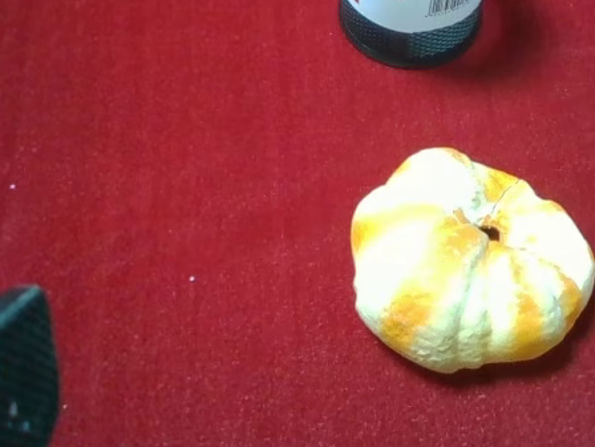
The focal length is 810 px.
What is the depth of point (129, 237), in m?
0.40
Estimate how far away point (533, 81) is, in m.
0.45
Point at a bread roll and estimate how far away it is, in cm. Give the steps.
Pixel: (472, 260)
Endpoints: (358, 205), (567, 331)
Span in pixels = sqrt((567 - 358)**2 + (331 - 205)**2) = 244 px
Real span ~ 10.6 cm
Depth = focal length * real span / span in pixels = 810 * 10.6 / 244 = 35.2 cm
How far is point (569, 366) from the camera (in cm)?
36.5
